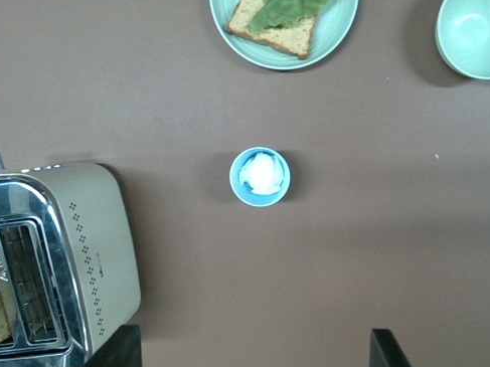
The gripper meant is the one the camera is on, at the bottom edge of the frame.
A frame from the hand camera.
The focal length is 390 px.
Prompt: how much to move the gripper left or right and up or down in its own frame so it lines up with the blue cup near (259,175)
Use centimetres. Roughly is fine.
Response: It's 2cm left and 7cm up in the gripper's frame.

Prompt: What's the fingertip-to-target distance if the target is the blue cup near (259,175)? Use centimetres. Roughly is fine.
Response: Around 39cm, I'd say.

